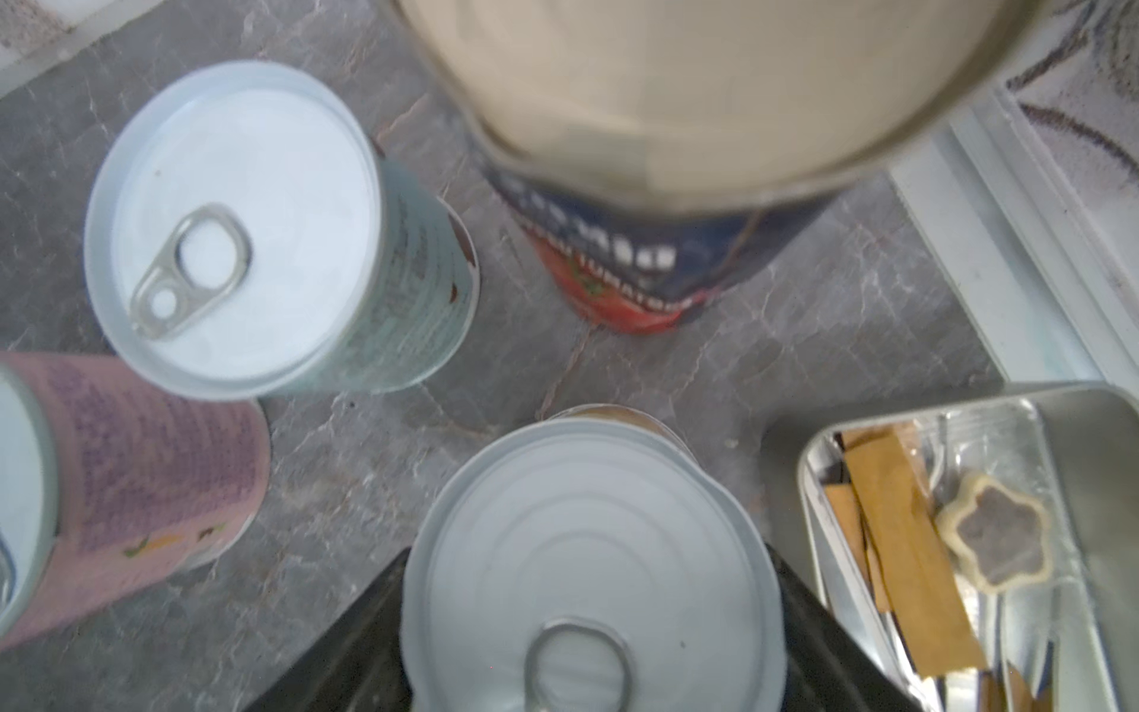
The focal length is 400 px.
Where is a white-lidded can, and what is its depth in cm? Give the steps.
Location: (279, 265)
Edges: (270, 63), (288, 391)
Size in pixels = √((288 - 270)² + (391 - 63)²) = 328 px
Real size ≈ 7.4 cm
Depth = focal length × real size / size in pixels = 400 × 7.4 / 328 = 9.0 cm
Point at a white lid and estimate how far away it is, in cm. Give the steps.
Location: (247, 139)
Edges: (212, 397), (253, 62)
Size in pixels = √((253 - 212)² + (397 - 62)²) = 337 px
Real size ≈ 7.5 cm
Depth = focal length × real size / size in pixels = 400 × 7.5 / 337 = 8.9 cm
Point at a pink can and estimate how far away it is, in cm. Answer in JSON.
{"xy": [132, 468], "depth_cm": 11.1}
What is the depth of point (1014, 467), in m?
0.124
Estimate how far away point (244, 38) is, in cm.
17.2
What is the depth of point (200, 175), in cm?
9.7
